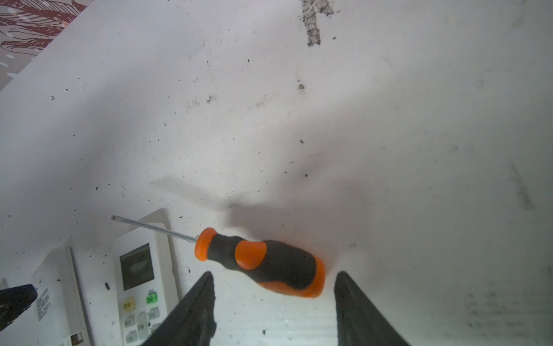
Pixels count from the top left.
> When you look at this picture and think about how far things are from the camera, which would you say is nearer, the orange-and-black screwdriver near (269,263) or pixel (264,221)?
orange-and-black screwdriver near (269,263)
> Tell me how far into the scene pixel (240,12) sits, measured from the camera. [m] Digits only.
0.178
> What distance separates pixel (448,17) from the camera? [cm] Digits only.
11.5
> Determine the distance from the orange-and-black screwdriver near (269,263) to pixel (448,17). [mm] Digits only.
171
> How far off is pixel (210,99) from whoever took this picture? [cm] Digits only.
17.6
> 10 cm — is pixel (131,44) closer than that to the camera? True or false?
false
